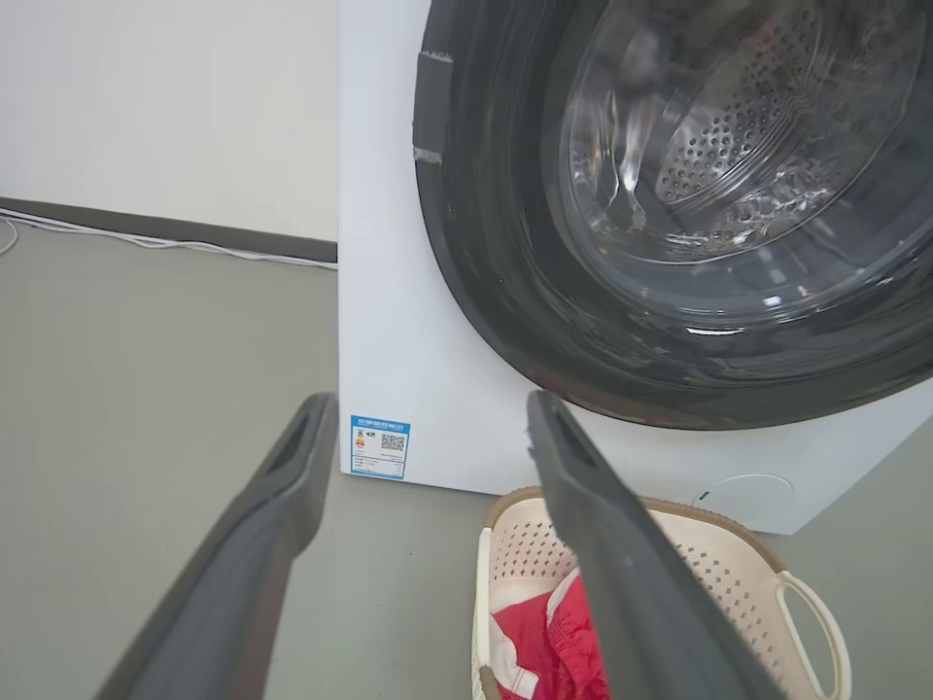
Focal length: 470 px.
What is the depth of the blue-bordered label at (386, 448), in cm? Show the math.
True span: about 6.6 cm
Edges: (351, 444), (406, 451)
Span in the image = sqrt((406 - 351)^2 + (451 - 444)^2) = 55 px
Depth = focal length * true span / span in the image = 470 * 6.6 / 55 = 56.4 cm
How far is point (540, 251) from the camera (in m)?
0.38
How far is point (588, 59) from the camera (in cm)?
31.2
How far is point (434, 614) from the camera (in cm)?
50.8
